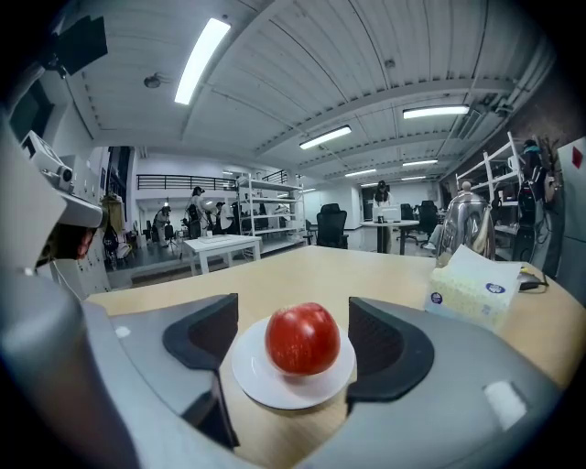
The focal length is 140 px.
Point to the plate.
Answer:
[274,384]

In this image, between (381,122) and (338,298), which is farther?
(381,122)

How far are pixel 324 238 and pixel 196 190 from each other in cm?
303.4

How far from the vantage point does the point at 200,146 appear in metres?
2.43

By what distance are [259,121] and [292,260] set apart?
2.84 m

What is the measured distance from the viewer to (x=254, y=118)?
2.11 metres

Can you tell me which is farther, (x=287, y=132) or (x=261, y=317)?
(x=287, y=132)

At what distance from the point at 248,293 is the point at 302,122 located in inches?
121.80

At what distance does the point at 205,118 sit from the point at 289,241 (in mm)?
3421

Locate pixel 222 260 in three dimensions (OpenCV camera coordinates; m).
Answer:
(-1.524, 0.651, 2.713)

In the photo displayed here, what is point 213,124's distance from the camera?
202.4 centimetres

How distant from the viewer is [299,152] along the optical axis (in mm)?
3702

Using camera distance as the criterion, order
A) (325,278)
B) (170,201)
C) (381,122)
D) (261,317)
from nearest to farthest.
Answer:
(261,317) < (325,278) < (381,122) < (170,201)

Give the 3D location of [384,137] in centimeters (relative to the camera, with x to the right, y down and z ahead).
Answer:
(226.2, -233.4, 275.8)

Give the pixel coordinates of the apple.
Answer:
(303,339)

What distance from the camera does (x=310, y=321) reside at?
0.343 feet

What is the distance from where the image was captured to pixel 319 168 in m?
4.76

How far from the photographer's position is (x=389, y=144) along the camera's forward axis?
2.82 meters

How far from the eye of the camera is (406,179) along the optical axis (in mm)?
4119
